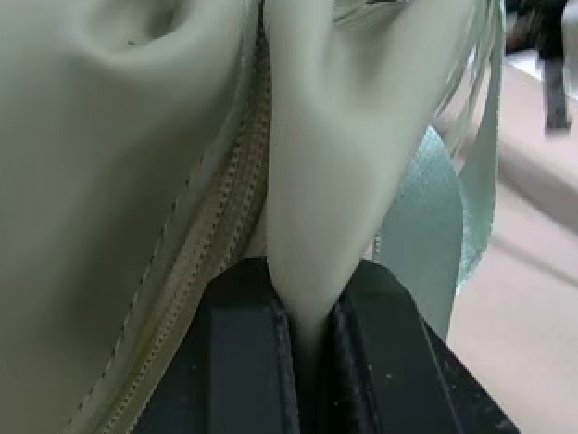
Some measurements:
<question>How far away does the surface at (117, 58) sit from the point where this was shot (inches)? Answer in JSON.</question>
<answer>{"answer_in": 3.4}</answer>
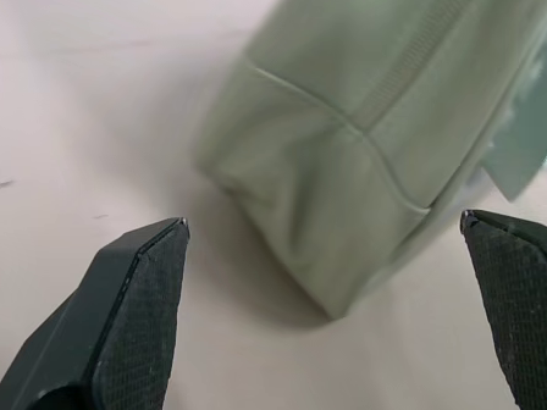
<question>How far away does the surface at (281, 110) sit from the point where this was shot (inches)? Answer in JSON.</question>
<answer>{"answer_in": 6.4}</answer>
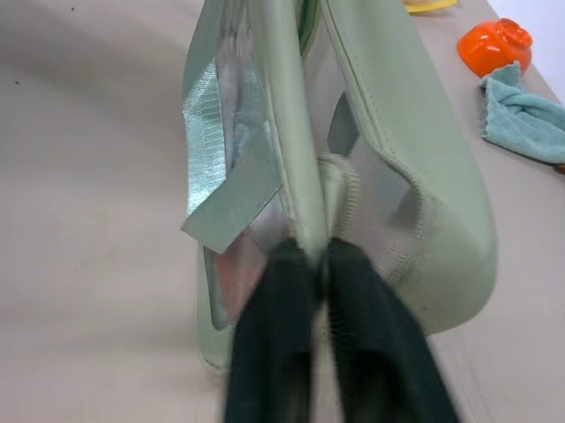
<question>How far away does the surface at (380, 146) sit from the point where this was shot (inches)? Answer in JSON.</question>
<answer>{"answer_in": 3.9}</answer>
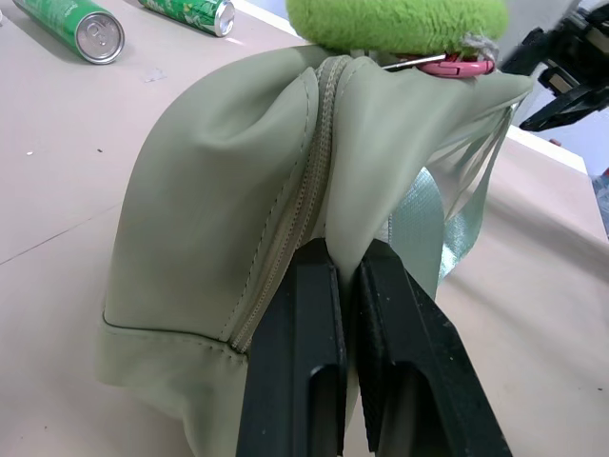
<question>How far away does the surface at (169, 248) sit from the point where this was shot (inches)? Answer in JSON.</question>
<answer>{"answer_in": 3.9}</answer>
